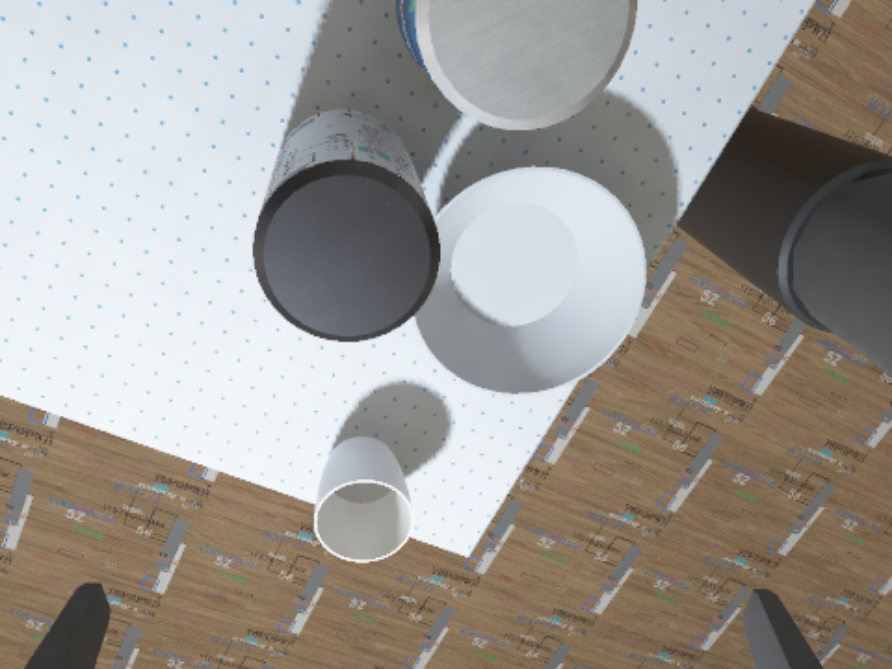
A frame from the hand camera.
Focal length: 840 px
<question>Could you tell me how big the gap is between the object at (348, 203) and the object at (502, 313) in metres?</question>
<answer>0.005 metres.</answer>
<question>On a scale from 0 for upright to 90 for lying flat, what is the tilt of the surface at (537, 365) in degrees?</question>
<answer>33°.</answer>
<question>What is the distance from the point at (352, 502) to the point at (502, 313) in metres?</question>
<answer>0.138 metres.</answer>
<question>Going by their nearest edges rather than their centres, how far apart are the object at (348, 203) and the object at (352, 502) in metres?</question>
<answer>0.102 metres.</answer>
